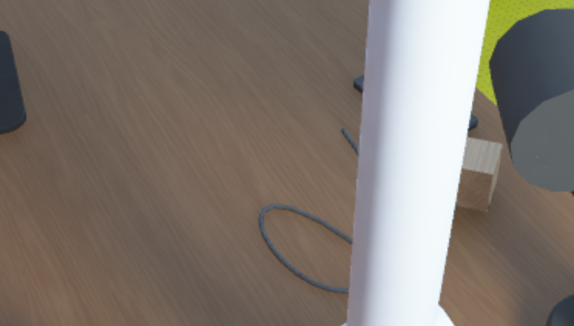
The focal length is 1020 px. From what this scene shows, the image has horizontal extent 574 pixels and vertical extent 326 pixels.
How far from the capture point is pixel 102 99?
1230 mm

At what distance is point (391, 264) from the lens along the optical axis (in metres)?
0.602

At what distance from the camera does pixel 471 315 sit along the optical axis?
95.4 centimetres

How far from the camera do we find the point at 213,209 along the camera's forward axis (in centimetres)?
107.6

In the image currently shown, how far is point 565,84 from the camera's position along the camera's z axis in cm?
66.9

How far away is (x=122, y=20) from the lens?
1.364 m

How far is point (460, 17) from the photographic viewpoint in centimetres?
49.0
